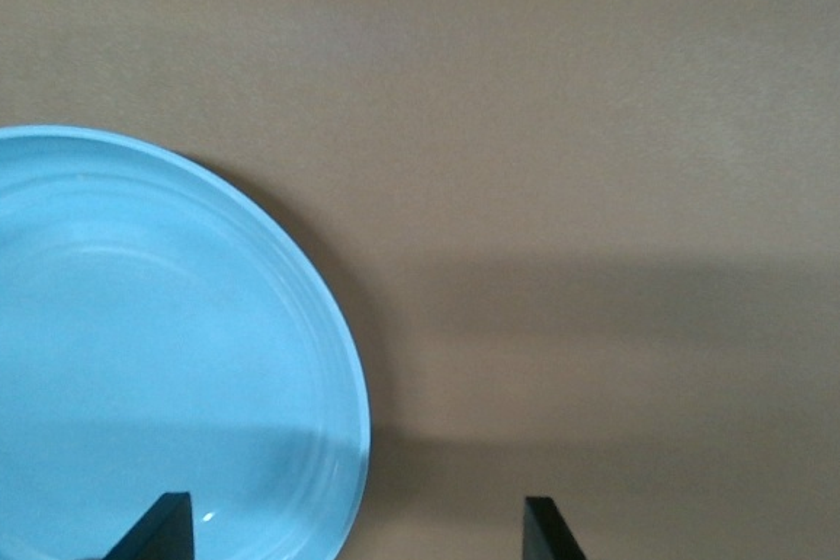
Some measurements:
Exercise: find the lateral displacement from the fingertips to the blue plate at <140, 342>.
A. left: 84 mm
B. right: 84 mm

A

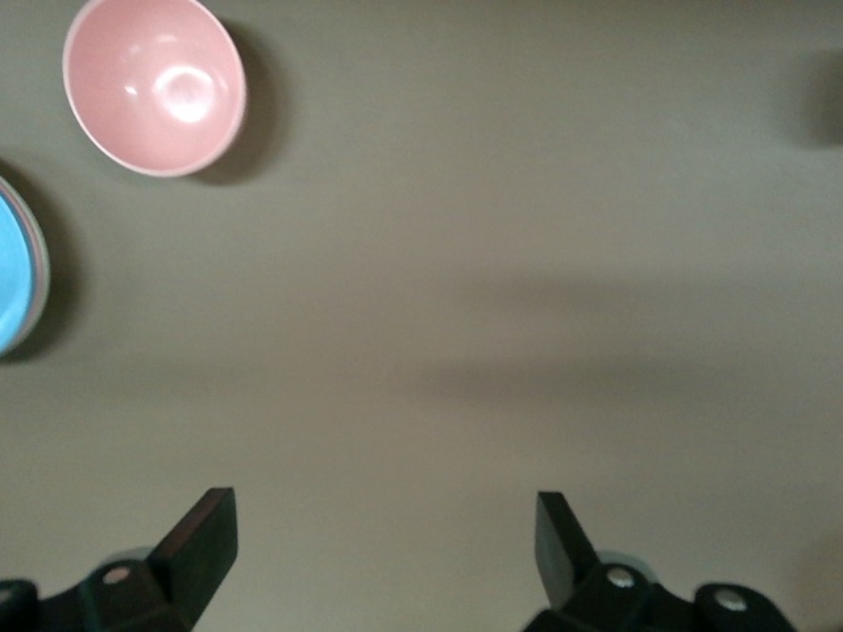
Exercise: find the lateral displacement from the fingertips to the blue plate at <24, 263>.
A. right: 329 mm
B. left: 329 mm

B

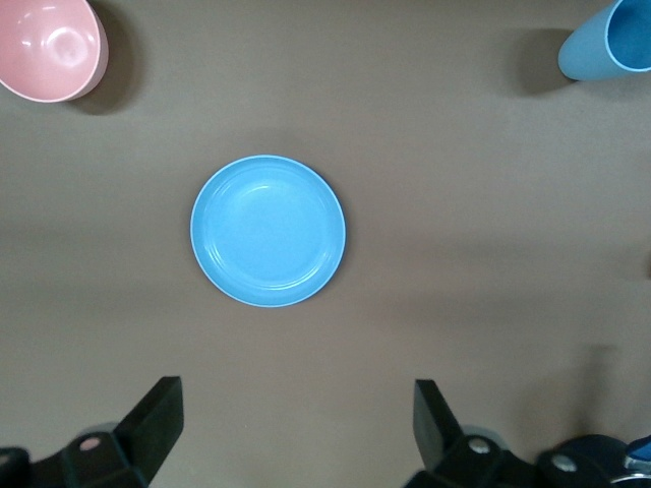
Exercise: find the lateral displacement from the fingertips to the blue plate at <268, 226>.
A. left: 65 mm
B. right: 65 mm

A

